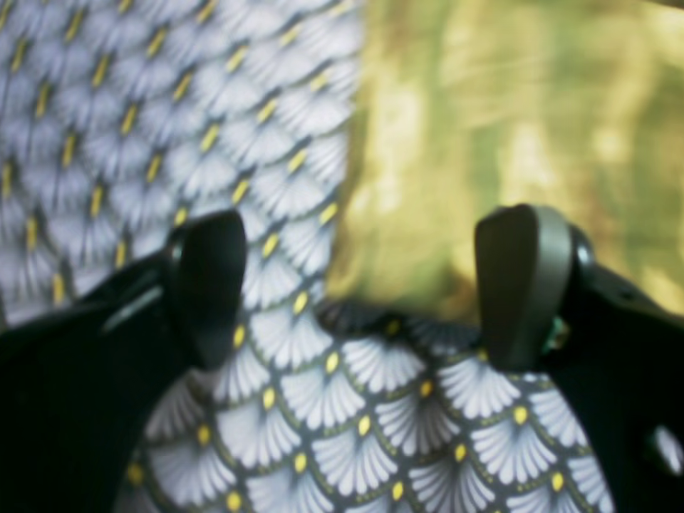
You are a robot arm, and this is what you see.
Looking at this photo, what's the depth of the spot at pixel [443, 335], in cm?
Roughly 16.0 cm from the viewpoint.
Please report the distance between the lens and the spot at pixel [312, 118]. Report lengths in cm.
The camera is 17.7 cm from the spot at pixel [312, 118].
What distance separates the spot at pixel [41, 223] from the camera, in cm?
I'd estimate 17.3 cm.
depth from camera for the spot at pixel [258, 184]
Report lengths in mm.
The camera is 173 mm from the spot at pixel [258, 184].
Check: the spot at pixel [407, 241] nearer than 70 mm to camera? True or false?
false
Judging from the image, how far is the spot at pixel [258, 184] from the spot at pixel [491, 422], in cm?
Roughly 14.0 cm in a straight line.
